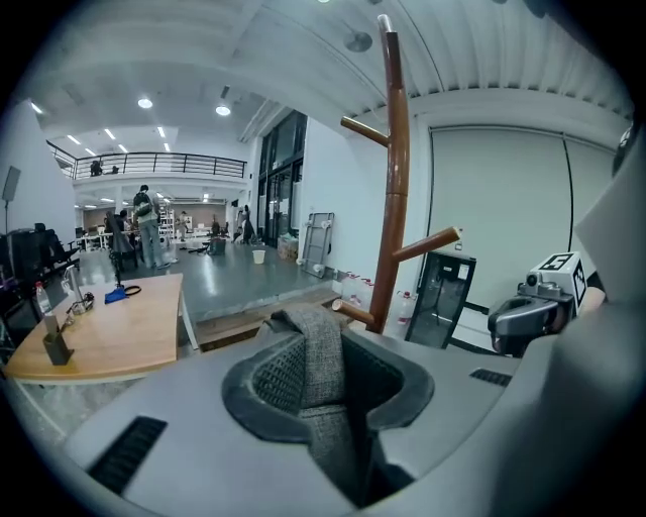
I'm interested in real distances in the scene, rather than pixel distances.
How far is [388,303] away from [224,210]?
6.628 metres

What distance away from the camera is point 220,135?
3.877m

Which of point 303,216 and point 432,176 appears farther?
point 303,216

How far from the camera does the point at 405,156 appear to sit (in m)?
0.177

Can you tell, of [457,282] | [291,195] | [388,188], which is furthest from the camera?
[291,195]

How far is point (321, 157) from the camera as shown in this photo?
8.172 ft

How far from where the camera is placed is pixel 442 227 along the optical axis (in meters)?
1.505

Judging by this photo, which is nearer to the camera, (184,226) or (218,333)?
(218,333)

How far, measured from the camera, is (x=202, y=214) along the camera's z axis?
4.670 metres

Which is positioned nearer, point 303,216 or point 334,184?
point 334,184

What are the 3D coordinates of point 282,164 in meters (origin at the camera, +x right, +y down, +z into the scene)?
(-1.080, -2.479, 3.640)

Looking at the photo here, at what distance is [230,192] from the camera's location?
514.0 centimetres

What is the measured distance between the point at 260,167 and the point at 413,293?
5.726 m

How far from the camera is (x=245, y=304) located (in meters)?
1.569

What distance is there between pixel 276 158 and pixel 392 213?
4895 mm

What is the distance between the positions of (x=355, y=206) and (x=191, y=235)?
533.5 centimetres

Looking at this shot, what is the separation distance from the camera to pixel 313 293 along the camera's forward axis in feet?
7.064

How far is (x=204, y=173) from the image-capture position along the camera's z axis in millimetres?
4112

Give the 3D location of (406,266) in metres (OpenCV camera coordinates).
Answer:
(0.991, 0.114, 1.666)

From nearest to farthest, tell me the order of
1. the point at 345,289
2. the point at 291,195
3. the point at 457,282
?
the point at 457,282, the point at 345,289, the point at 291,195

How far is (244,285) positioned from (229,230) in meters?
4.329

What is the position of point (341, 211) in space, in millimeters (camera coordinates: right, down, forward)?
(301, -707, 2322)

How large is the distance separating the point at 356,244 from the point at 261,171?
14.718 ft
